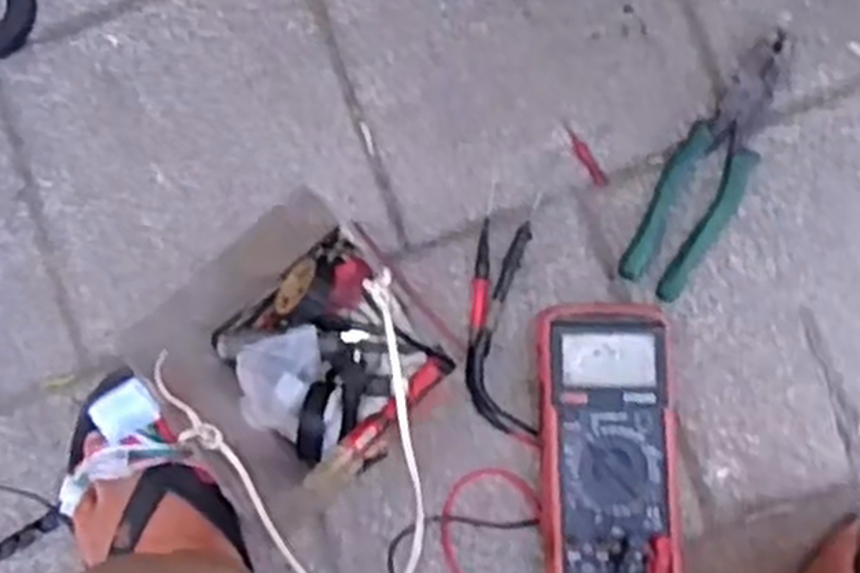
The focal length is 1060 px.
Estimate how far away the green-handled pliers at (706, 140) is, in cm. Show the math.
Edges: (786, 33), (655, 295)
Real size across the view ≈ 20.4 cm
Size in pixels = √((786 − 655)² + (295 − 33)²) = 293 px
Distance = focal length × real size ÷ size in pixels = 1060 × 20.4 ÷ 293 = 73.8 cm
